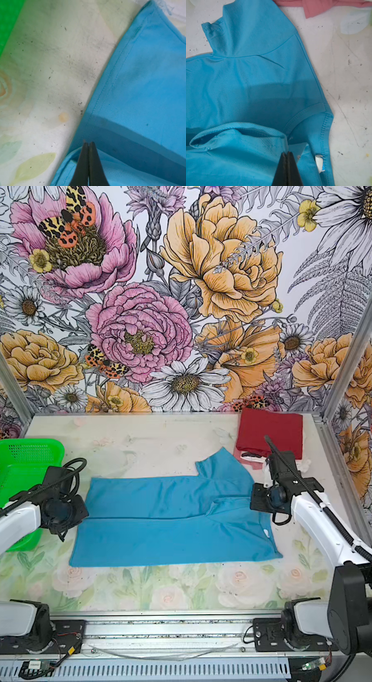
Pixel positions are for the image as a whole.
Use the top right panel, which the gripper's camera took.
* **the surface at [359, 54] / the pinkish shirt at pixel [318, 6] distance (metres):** 0.098
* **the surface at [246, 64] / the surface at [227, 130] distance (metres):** 0.119
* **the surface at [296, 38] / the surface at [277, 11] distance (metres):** 0.054
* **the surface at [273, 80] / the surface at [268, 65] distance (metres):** 0.028
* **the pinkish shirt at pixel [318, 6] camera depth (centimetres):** 16.9
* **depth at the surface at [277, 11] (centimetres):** 18.6
